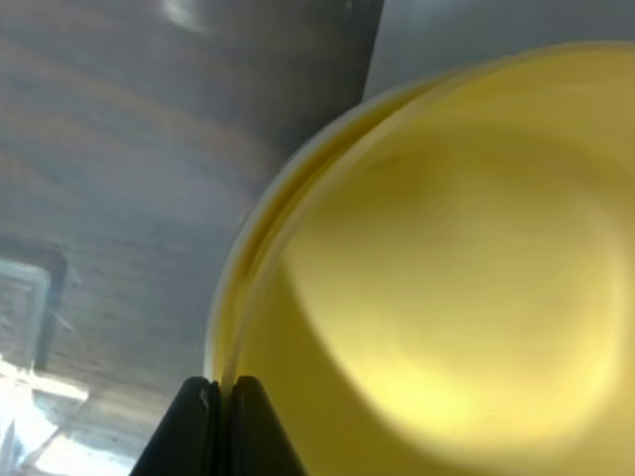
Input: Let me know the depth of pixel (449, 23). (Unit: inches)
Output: Roughly 6.9 in.
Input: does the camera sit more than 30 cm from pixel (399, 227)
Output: No.
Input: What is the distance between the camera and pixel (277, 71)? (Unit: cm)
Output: Roughly 17.1 cm.
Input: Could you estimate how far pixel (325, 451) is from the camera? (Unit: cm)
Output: Roughly 12.4 cm.
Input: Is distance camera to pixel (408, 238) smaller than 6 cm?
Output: No.
